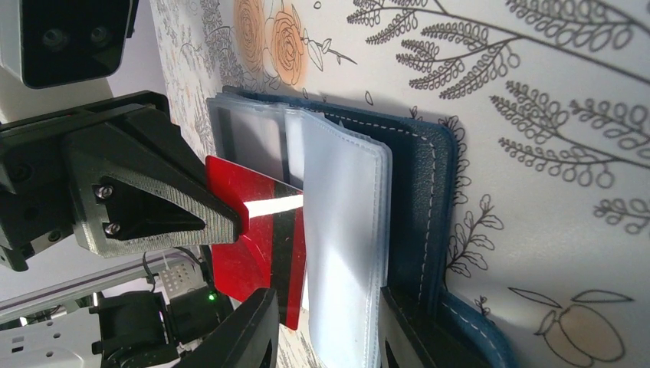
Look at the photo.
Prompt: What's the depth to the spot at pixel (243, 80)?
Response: 17.6 cm

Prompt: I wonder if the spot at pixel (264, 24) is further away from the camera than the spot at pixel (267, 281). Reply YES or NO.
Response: NO

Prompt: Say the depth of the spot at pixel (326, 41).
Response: 10.0 cm

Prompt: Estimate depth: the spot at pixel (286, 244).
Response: 14.5 cm

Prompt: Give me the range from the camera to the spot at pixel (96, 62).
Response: 14.4 cm

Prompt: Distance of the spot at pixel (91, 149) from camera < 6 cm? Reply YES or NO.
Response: NO

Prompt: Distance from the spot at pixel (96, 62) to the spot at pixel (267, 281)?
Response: 12.5 cm

